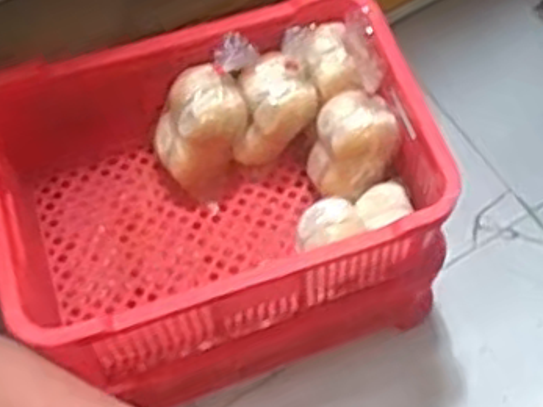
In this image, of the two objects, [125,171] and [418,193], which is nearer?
[418,193]

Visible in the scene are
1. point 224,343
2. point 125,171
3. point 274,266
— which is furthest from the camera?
point 125,171

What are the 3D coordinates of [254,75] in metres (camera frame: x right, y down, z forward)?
(-0.022, -0.166, 1.195)

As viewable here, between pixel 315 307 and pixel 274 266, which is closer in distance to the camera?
pixel 274 266

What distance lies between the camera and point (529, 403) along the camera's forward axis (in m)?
1.317

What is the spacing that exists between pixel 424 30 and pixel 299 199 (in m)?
0.537

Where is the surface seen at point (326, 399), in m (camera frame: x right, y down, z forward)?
(0.077, 0.272, 1.280)

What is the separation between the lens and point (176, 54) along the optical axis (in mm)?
1208

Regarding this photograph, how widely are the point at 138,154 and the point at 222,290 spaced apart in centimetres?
33.2

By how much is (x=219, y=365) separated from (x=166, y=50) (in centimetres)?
41.3

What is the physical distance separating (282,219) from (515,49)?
0.637 meters

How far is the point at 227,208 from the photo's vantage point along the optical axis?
50.14 inches

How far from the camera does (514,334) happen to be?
4.466 ft

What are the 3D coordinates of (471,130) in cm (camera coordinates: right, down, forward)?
(33.6, -12.2, 150.7)

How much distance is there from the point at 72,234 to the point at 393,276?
1.408 feet

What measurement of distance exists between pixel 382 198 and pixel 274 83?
205mm

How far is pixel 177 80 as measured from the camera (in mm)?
1215

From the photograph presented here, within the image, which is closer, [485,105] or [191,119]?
[191,119]

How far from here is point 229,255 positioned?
124.1cm

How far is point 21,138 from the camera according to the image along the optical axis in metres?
1.215

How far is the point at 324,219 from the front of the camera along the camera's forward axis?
114.3 centimetres

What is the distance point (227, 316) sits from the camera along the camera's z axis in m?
1.117

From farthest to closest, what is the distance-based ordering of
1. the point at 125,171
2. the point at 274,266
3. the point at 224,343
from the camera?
the point at 125,171 → the point at 224,343 → the point at 274,266
